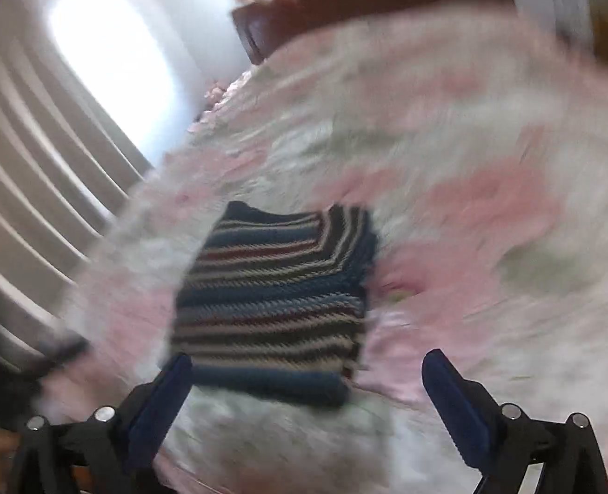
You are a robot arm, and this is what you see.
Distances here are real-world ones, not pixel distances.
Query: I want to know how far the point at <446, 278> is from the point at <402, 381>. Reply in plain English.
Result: Close to 0.12 meters.
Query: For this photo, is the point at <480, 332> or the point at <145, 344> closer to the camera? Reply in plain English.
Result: The point at <480, 332> sits closer.
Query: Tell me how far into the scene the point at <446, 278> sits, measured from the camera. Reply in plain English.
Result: The depth is 0.27 meters.
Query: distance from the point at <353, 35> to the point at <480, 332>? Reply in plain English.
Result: Straight line: 1.50 meters.
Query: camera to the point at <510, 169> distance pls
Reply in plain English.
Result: About 0.32 meters.
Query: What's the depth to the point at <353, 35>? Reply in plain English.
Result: 1.16 meters.
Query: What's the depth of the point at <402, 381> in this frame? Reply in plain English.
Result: I'd estimate 0.23 meters.
